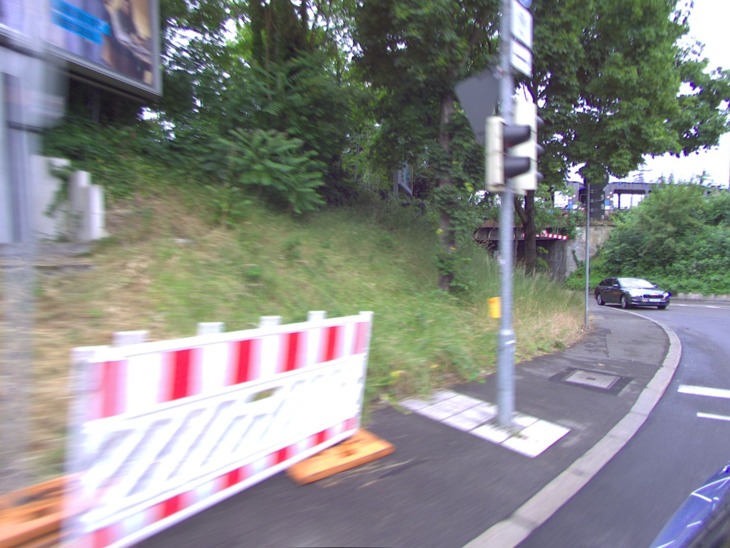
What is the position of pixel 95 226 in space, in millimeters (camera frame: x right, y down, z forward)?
(-3892, -665, 6345)

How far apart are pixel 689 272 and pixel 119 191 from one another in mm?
33299

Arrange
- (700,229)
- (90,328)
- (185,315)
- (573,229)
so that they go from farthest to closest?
(573,229), (700,229), (185,315), (90,328)

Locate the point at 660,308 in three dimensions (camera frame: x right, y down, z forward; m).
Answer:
(12.65, 1.44, 20.11)

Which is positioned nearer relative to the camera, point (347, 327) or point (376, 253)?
point (347, 327)

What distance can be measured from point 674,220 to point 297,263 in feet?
107

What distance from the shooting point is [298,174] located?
31.5ft

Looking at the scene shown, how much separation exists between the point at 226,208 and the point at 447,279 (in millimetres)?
4437

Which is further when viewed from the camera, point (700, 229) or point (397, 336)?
point (700, 229)

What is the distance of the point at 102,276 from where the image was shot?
224 inches

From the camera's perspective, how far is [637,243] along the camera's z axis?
3412 cm

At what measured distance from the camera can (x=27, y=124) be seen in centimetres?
226

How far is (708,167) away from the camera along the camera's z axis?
32.5m

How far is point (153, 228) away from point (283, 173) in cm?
273

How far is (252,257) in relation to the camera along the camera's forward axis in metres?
7.04

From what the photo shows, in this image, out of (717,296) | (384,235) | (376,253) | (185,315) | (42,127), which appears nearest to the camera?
(42,127)

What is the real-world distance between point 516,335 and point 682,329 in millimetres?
7986

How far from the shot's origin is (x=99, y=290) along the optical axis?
17.8ft

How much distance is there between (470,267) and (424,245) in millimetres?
1532

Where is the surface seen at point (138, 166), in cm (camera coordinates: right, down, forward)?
(-410, -185, 794)

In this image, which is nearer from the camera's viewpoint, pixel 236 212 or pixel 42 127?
pixel 42 127

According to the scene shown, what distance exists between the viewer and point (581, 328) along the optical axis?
447 inches

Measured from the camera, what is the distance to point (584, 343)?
959 centimetres
